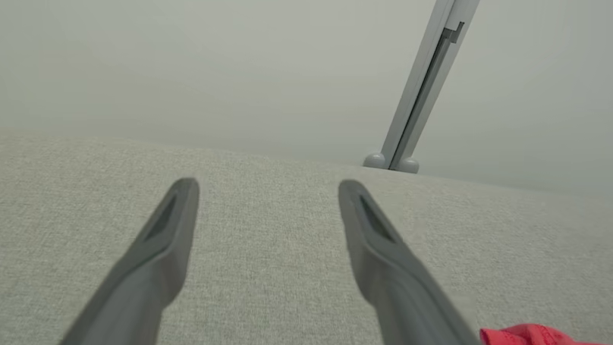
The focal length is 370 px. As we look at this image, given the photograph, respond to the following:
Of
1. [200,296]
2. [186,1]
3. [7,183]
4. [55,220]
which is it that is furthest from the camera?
[186,1]

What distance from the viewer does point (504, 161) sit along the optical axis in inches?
30.55

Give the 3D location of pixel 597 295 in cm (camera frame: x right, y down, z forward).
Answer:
(23.3, 9.9, 30.8)

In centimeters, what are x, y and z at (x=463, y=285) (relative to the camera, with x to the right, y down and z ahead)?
(11.7, 8.4, 28.4)

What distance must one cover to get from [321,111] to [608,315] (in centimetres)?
50.0

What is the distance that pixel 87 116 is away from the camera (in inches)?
26.23

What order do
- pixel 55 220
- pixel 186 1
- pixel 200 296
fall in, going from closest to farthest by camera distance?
pixel 200 296 → pixel 55 220 → pixel 186 1

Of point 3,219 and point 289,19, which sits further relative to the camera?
point 289,19

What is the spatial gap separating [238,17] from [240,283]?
0.48 meters

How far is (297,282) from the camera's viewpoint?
25.5 centimetres

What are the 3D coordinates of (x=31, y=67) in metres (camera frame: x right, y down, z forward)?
(-0.486, -0.186, 0.613)

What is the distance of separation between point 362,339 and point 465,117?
0.60 metres

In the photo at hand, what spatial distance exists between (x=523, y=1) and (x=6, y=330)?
75.9 cm

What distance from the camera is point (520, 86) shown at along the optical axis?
689mm

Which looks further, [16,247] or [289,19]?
[289,19]

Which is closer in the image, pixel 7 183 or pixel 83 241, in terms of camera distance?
pixel 83 241

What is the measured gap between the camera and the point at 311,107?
68.5 cm

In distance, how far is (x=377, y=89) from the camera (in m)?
0.68

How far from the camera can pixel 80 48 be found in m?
0.60

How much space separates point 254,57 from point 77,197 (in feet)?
1.37

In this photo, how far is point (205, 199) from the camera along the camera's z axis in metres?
0.32

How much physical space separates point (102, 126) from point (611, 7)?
91.7 centimetres

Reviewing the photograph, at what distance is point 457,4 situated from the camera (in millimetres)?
609
